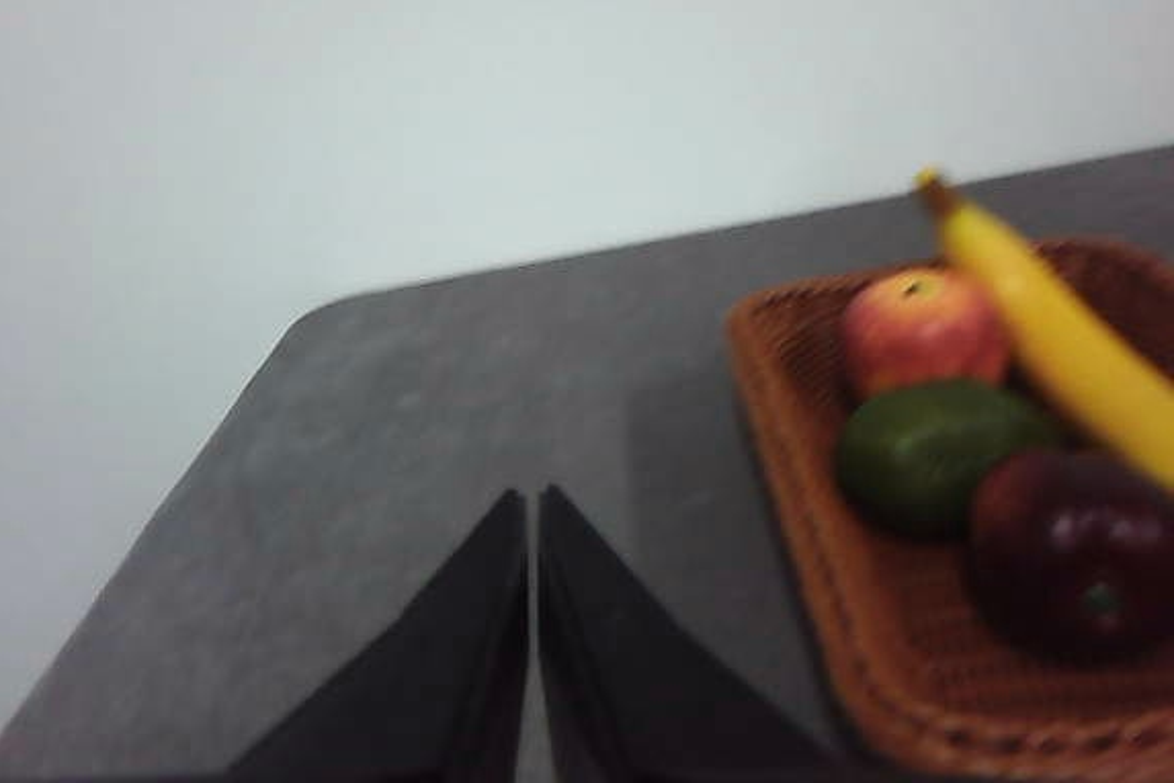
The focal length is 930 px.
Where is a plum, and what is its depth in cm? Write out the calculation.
Location: (1072, 548)
Opposite edges: (1068, 454), (1068, 661)
Span in pixels = 661 − 454 = 207 px
Physical span ≈ 6.3 cm
Distance = focal length × physical span ÷ span in pixels = 930 × 6.3 ÷ 207 = 28.3 cm
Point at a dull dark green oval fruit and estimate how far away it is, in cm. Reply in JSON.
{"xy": [929, 451], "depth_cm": 34.0}
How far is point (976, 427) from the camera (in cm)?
34.0
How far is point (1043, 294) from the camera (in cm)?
39.7
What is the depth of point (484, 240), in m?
0.771
